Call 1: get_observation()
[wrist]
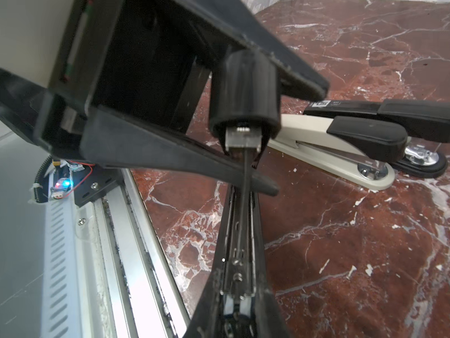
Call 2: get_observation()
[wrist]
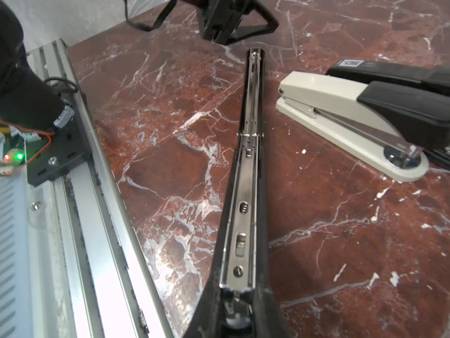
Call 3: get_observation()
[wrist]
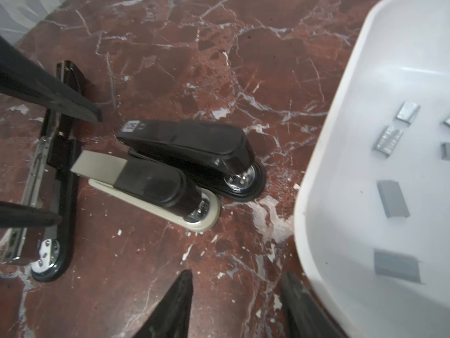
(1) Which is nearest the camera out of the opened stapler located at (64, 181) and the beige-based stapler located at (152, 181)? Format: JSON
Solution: {"estimate": "beige-based stapler"}
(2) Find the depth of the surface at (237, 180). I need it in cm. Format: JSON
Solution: {"estimate_cm": 17.2}
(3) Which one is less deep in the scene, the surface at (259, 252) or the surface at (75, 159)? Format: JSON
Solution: {"estimate": "surface at (259, 252)"}
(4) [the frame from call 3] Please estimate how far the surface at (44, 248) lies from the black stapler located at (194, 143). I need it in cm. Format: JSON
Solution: {"estimate_cm": 18.3}
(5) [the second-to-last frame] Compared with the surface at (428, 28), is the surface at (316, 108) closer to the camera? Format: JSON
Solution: {"estimate": true}
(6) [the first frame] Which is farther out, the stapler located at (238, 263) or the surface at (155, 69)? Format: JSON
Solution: {"estimate": "surface at (155, 69)"}
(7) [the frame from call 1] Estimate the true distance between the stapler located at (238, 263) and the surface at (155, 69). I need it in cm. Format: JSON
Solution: {"estimate_cm": 9.0}
